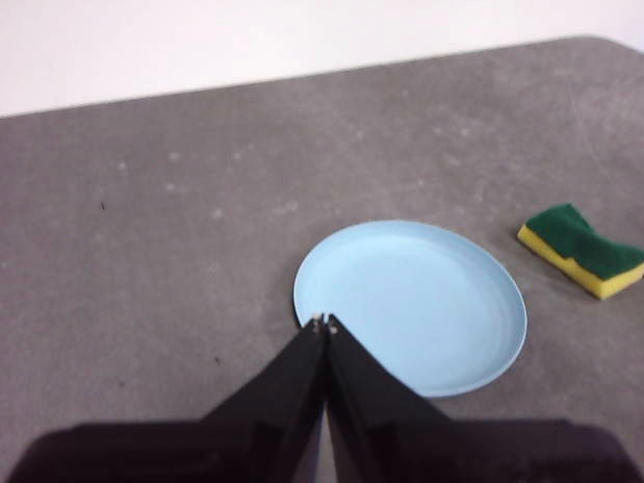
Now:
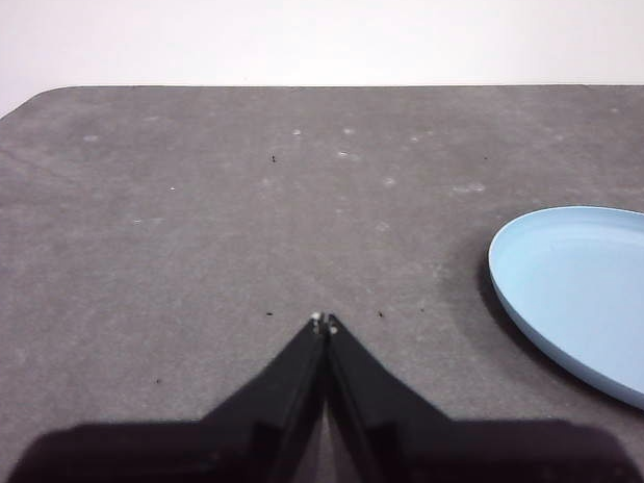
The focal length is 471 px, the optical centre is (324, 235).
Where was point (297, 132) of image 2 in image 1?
[122, 166]
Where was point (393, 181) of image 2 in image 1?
[220, 212]
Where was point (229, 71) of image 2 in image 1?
[37, 96]
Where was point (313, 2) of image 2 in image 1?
[112, 18]
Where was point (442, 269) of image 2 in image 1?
[264, 301]
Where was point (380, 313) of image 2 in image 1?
[216, 359]
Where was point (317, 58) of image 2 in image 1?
[130, 71]
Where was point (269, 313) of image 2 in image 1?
[122, 384]
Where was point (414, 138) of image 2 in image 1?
[237, 156]
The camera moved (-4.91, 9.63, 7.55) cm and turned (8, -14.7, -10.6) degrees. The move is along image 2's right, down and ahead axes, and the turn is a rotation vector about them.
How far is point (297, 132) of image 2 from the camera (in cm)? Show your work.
Same point in image 1: (122, 166)
Lens distortion: small
With the camera's turn undone = (122, 166) rotated by (-8, 14.7, 10.6) degrees = (263, 212)
Shift in y = 212 − 132 = 80 px
Pixels from centre = 212 − 235 = -23 px
Depth = (focal length × move down − pixels from centre × move ahead) ÷ shift = (471 × 9.63 − (-23) × 7.55) ÷ 80 = (4535.73 − (-173.65)) ÷ 80 = 4709.38 ÷ 80 = 58.9 cm
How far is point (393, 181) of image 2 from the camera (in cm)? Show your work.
Same point in image 1: (220, 212)
Lens distortion: small
With the camera's turn undone = (220, 212) rotated by (-8, 14.7, 10.6) degrees = (342, 270)
Shift in y = 270 − 181 = 89 px
Pixels from centre = 270 − 235 = 35 px
Depth = (focal length × move down − pixels from centre × move ahead) ÷ shift = (471 × 9.63 − 35 × 7.55) ÷ 89 = (4535.73 − 264.25) ÷ 89 = 4271.48 ÷ 89 = 48.0 cm
